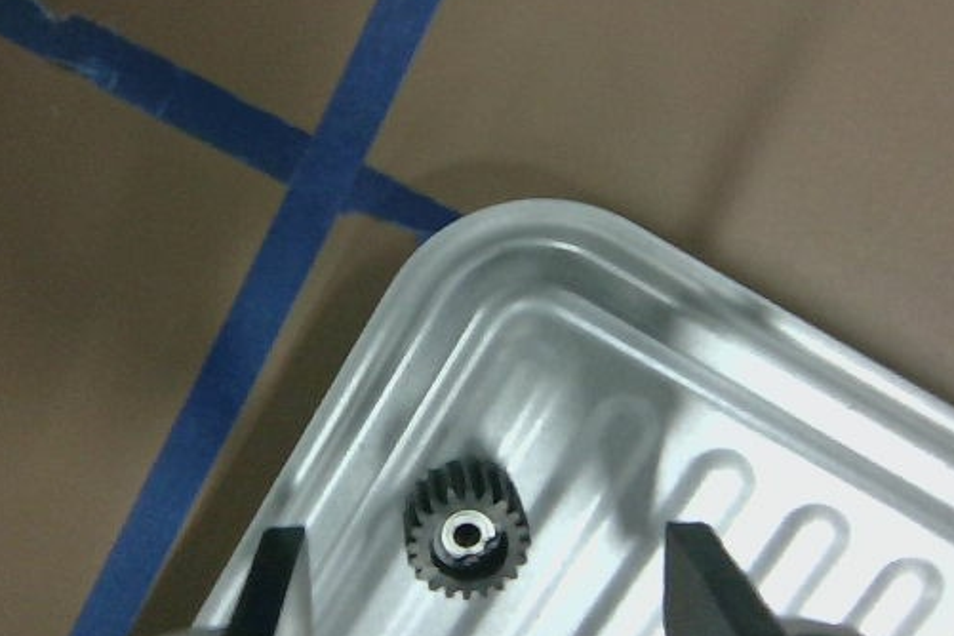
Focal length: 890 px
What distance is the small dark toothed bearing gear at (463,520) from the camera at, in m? Roughly 0.151 meters.
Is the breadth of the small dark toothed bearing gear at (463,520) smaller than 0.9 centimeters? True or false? False.
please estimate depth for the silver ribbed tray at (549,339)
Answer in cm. Roughly 15.6 centimeters.
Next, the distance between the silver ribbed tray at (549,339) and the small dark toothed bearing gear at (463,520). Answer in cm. Roughly 3.4 centimeters.
